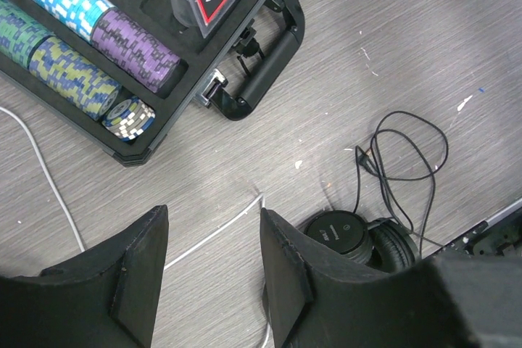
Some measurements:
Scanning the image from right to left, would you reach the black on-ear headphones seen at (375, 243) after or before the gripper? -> before
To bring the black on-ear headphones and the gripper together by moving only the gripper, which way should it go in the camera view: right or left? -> right
